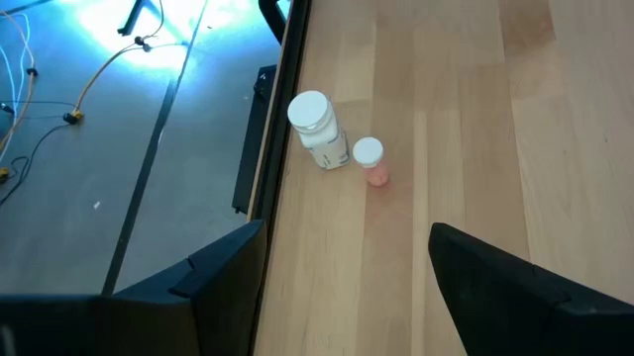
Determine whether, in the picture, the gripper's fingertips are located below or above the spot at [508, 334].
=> Above.
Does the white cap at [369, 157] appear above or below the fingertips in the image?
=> Above.
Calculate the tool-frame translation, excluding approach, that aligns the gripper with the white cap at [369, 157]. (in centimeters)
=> Right by 3.3 cm / down by 2.1 cm.
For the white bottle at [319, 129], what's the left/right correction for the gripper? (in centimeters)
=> Left by 1.1 cm.
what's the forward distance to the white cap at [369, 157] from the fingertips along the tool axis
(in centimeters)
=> Approximately 17.2 cm.
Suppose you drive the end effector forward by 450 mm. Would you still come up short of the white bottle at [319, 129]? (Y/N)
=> N.
